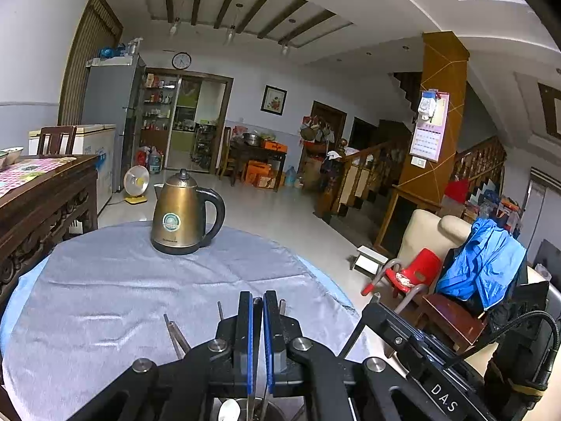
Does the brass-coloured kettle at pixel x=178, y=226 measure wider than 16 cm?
yes
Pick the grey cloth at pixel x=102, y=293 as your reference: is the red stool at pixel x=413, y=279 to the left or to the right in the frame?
right
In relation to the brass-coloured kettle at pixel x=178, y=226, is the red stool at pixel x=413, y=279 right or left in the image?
right
